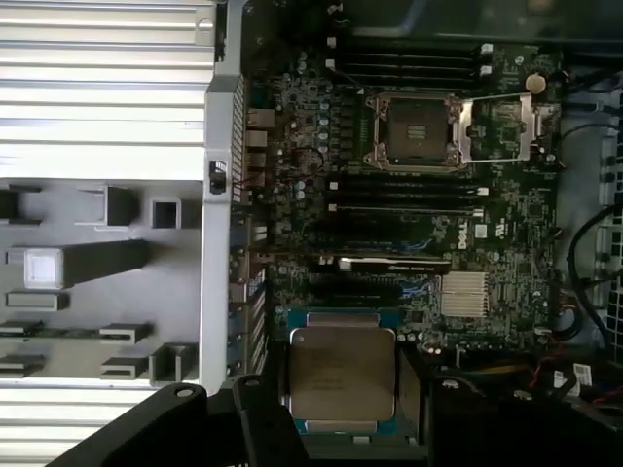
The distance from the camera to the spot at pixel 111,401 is 41.2 cm.
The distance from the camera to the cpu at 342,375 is 15.6 cm.
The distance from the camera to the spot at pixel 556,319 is 38.6 cm.
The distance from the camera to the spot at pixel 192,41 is 39.3 cm.
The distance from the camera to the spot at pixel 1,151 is 39.9 cm.
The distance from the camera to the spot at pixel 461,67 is 37.4 cm.
